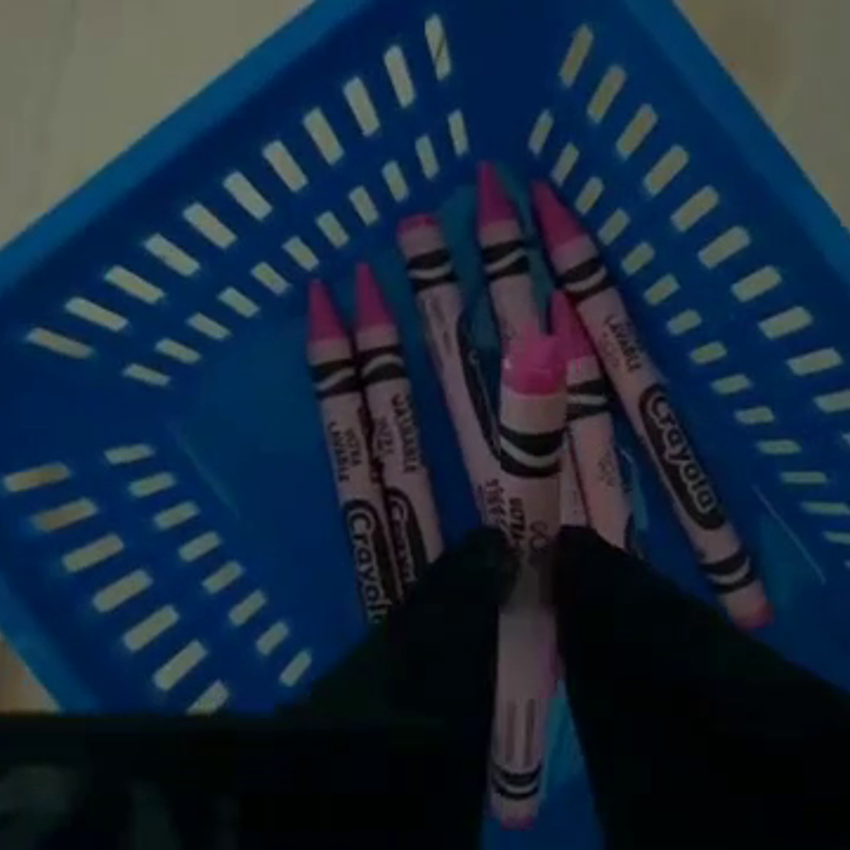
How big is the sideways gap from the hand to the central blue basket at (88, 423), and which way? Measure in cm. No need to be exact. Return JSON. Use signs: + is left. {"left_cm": 7}
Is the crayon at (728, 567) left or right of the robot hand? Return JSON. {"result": "right"}
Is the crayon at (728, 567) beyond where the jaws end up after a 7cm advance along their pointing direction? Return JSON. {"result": false}
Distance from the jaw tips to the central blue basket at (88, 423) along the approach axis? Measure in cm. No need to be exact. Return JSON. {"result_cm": 2}
